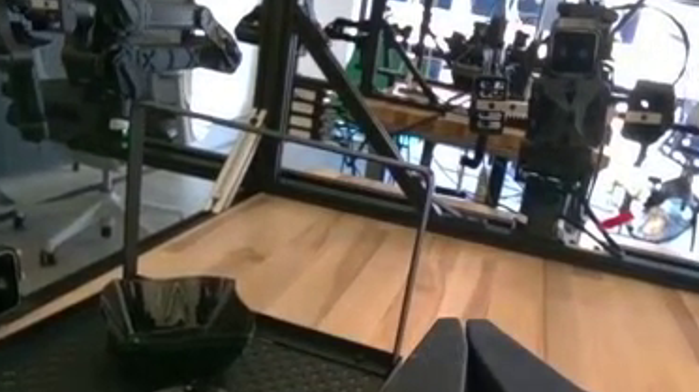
Of the two, point [307, 306] and point [36, 171], which is closest to the camera? point [307, 306]
So how far is point [147, 299] from point [36, 171]? In centimeters, please. Leave out the unit. 330.3
Is point [147, 299] or is point [342, 306] the farther one from the camera? point [342, 306]
